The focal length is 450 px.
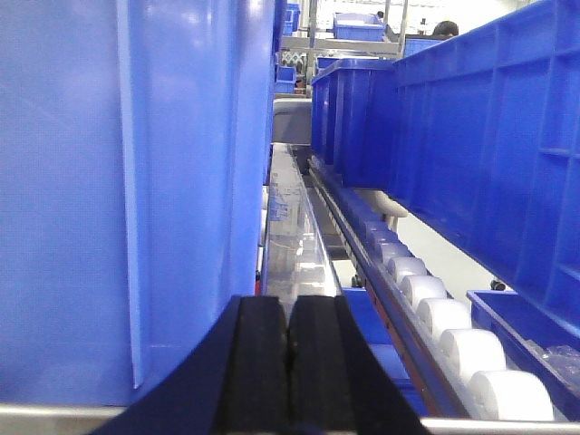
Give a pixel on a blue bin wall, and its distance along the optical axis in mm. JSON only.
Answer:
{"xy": [127, 181], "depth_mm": 159}

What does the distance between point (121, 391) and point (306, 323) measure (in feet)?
0.461

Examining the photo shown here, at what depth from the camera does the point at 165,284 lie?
0.591 ft

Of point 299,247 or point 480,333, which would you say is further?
point 299,247

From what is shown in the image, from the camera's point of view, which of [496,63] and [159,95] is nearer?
[159,95]

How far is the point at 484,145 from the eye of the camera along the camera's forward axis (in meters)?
0.330

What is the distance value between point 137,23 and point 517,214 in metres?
0.251

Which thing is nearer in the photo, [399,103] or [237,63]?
[237,63]

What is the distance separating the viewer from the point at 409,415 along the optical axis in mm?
69

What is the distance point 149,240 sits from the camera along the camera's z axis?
0.172 meters

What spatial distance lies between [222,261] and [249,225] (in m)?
0.021

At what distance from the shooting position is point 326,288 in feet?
0.990

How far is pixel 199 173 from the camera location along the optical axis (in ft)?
0.551

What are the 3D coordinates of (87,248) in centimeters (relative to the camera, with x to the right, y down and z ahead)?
(-7.3, 2.0, 17.3)

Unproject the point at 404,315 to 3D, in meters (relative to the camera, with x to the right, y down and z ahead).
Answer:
(0.085, 0.081, 0.305)

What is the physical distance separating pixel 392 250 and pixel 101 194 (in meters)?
0.258

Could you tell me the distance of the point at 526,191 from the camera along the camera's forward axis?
0.912 feet

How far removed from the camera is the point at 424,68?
45.5cm
